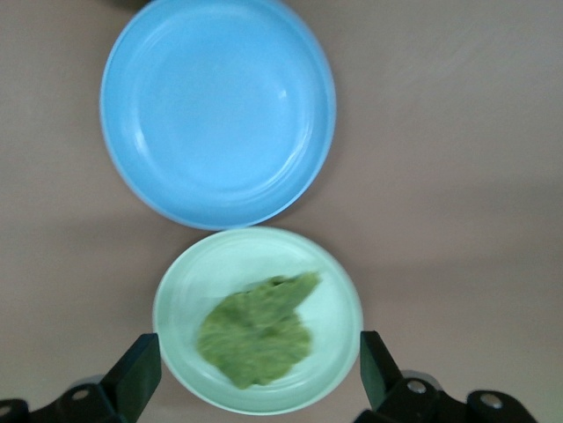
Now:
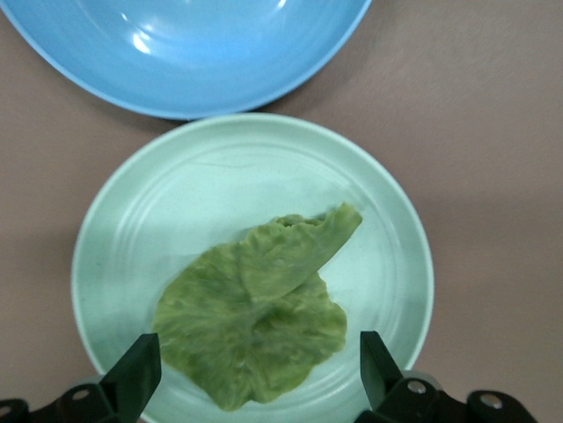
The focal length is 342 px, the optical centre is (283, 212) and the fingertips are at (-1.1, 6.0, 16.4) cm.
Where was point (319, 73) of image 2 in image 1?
[294, 202]
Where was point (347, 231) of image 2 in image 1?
[310, 288]
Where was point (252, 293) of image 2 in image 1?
[255, 322]
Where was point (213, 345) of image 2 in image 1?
[232, 350]
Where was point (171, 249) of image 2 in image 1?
[208, 294]
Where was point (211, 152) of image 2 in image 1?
[231, 242]
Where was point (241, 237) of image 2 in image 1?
[249, 288]
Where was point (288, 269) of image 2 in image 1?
[276, 309]
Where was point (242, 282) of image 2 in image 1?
[249, 316]
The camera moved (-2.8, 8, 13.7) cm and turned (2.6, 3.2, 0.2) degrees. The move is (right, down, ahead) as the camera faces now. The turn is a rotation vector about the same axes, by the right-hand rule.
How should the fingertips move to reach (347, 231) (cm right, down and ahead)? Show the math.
In image 1: (310, 288)
Lens distortion: small
Corrected for the turn = (310, 288) rotated by (-2.6, -3.2, -0.2) degrees = (291, 304)
Shift in y = 304 - 231 = 73 px
Pixels from centre = 304 - 212 = 92 px
Depth = (focal length · move down - pixels from centre · move ahead) / shift = (342 · 8 - 92 · 13.7) / 73 = (2736 - 1260.4) / 73 = 1475.6 / 73 = 20.2 cm
Right of the camera = (x - centre x) · depth / focal length = (347 - 283) · 20.2 / 342 = 3.8 cm
Down from the camera = (y - centre y) · depth / focal length = (231 - 212) · 20.2 / 342 = 1.1 cm
Offset = (right, down, depth) - fingertips = (3.8, 1.1, 20.2) - (-1.1, 6.0, 16.4) = (4.9, -4.9, 3.8) cm
Between the fingers? no
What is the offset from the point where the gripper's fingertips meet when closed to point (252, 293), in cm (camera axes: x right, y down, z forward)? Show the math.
In image 1: (255, 322)
Lens distortion: small
Corrected for the turn = (255, 322) rotated by (-2.6, -3.2, -0.2) degrees = (235, 340)
Shift in y = 340 - 293 = 47 px
Pixels from centre = 340 - 212 = 128 px
Depth = (focal length · move down - pixels from centre · move ahead) / shift = (342 · 8 - 128 · 13.7) / 47 = (2736 - 1753.6) / 47 = 982.4 / 47 = 20.9 cm
Right of the camera = (x - centre x) · depth / focal length = (252 - 283) · 20.9 / 342 = -1.9 cm
Down from the camera = (y - centre y) · depth / focal length = (293 - 212) · 20.9 / 342 = 4.9 cm
Offset = (right, down, depth) - fingertips = (-1.9, 4.9, 20.9) - (-1.1, 6.0, 16.4) = (-0.8, -1.1, 4.5) cm
Between the fingers? no
